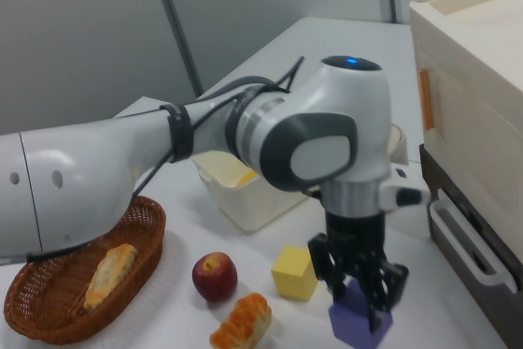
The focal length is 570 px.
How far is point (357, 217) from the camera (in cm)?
68.7
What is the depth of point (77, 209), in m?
0.477
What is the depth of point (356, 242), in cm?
67.7
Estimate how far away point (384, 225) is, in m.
0.693
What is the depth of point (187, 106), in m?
0.647
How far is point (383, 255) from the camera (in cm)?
70.4
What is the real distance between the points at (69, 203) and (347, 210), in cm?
31.4
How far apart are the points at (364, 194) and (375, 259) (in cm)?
10.0
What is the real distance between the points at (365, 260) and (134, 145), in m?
0.321
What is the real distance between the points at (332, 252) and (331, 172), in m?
0.185
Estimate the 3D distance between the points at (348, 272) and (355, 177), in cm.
16.0
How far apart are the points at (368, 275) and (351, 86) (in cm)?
25.6
